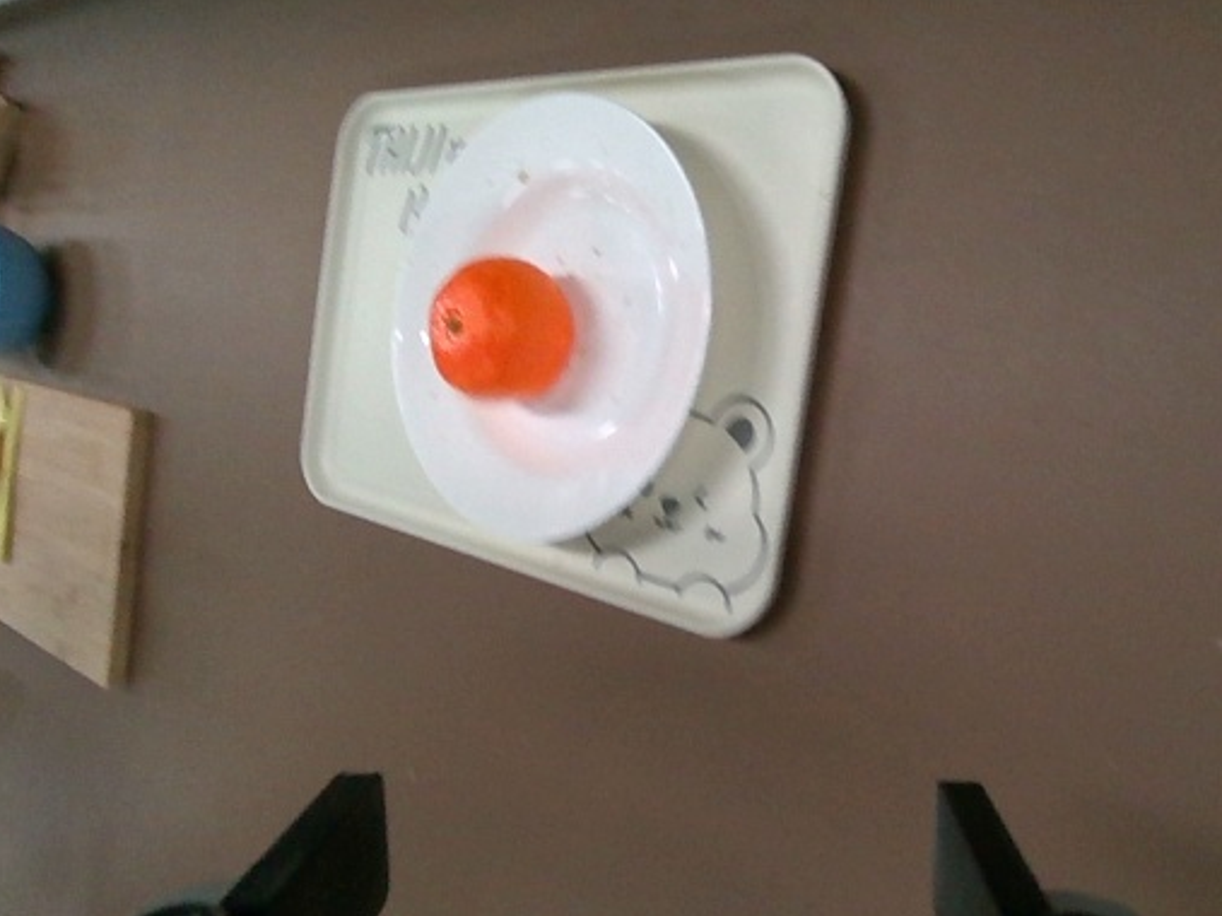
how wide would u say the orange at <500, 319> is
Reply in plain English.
From the image, the width of the orange at <500, 319> is estimated at 7.0 cm.
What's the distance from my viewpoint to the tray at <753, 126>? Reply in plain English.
The estimated depth of the tray at <753, 126> from the camera is 43.8 cm.
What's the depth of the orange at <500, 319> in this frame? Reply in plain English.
The camera is separated from the orange at <500, 319> by 45.4 cm.
